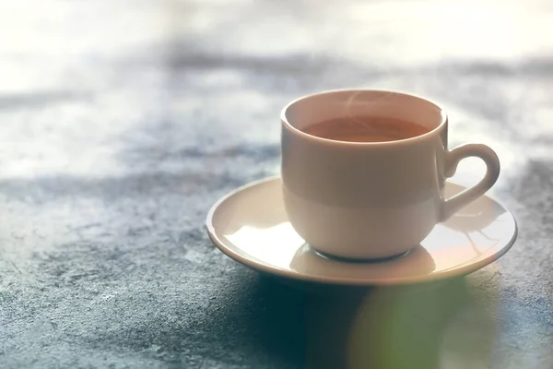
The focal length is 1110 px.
Input: Quick check: how far is the saucer rim at 338,279 from the white saucer at 295,260?
Options: 0.024 m | 0.043 m
Output: 0.043 m
Input: how far between the spot at pixel 365,316 and the cup base at 359,259
Options: 0.020 m | 0.011 m | 0.069 m | 0.037 m
Output: 0.037 m
Input: What's the depth to the white saucer at 295,260?
Options: 1.042 m | 0.545 m | 0.285 m
Output: 0.545 m
Input: How far away from the viewer does the cup base sit?
Options: 0.143 m | 1.045 m | 0.539 m | 0.278 m
Output: 0.539 m
Input: Estimate the camera's range to the saucer rim at 338,279.
Options: 0.875 m | 0.507 m
Output: 0.507 m
Input: distance from camera to the cup at 370,174?
Options: 0.517 m | 0.284 m
Output: 0.517 m
